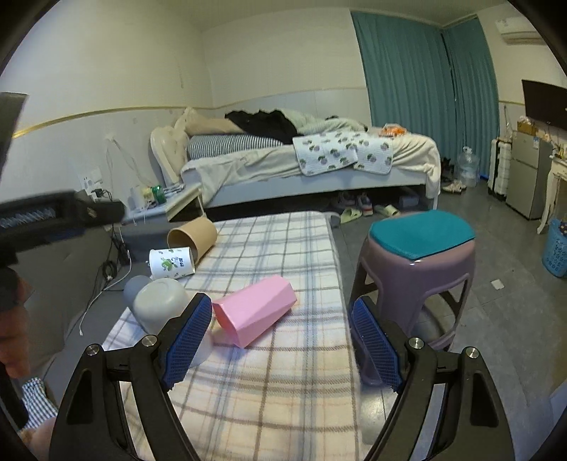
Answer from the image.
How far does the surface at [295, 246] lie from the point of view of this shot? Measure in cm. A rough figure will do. 44
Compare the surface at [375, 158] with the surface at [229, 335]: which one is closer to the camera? surface at [229, 335]
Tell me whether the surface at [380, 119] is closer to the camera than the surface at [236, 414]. no
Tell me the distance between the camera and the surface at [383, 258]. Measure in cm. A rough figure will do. 45
